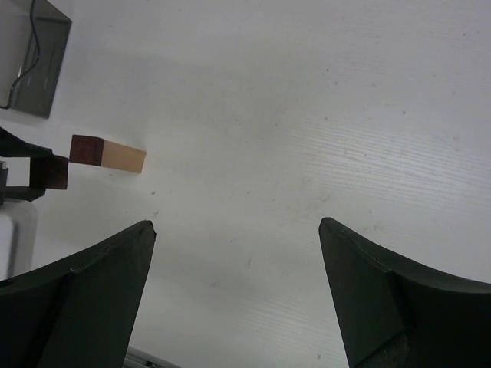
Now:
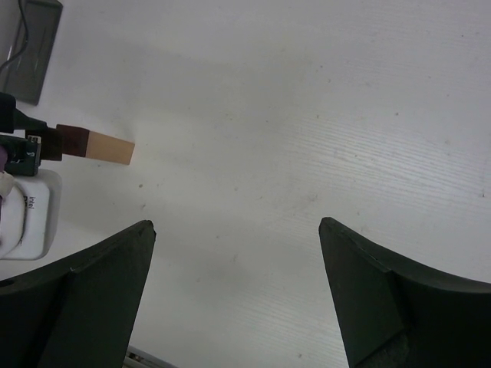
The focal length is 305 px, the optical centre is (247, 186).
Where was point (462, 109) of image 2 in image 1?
[469, 105]
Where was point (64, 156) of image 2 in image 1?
[77, 166]
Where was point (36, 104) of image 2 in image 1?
[47, 118]
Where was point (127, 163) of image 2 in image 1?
[139, 171]
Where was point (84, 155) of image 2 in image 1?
[100, 163]
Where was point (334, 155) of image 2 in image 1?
[343, 155]
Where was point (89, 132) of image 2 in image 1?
[104, 141]
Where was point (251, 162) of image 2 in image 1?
[262, 165]
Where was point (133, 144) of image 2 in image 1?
[144, 152]
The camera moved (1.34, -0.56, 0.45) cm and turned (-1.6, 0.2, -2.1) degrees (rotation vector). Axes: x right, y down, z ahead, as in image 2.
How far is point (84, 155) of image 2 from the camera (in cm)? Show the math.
In image 1: (100, 163)
Lens distortion: small
Without the rotation = (100, 163) rotated by (1.6, -0.2, 2.1) degrees = (99, 149)
Parallax in x = 99 - 84 = 15 px
Pixels from centre = 99 - 247 = -148 px
Depth = (focal length * move right - pixels from centre * move ahead) / parallax = (305 * 1.34 - (-148) * 0.45) / 15 = (408.7 - (-66.6)) / 15 = 475.3 / 15 = 31.7 cm
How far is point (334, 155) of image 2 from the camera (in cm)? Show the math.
In image 1: (343, 155)
Lens distortion: small
Without the rotation = (343, 155) rotated by (1.6, -0.2, 2.1) degrees = (343, 150)
Parallax in x = 343 - 334 = 9 px, too small to triangulate
Depth by eye ≈ 34.9 cm
